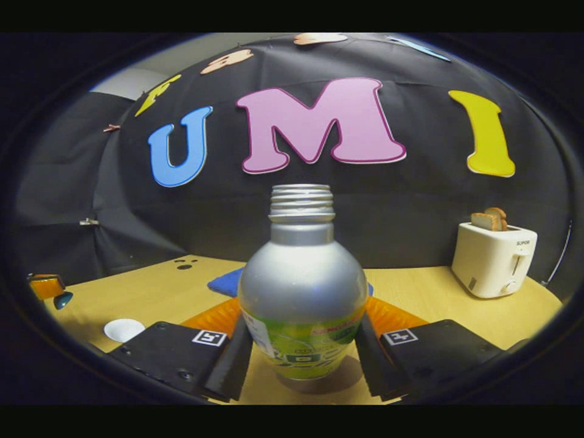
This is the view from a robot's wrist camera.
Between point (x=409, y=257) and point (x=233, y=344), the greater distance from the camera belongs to point (x=409, y=257).
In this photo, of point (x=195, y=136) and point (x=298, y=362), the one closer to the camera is point (x=298, y=362).
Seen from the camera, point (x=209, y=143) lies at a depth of forty-one centimetres.
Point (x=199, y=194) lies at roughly forty-seven centimetres from the camera.
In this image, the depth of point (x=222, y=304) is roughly eleven centimetres.
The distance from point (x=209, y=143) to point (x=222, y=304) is forty-five centimetres.
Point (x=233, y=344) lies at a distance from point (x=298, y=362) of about five centimetres.
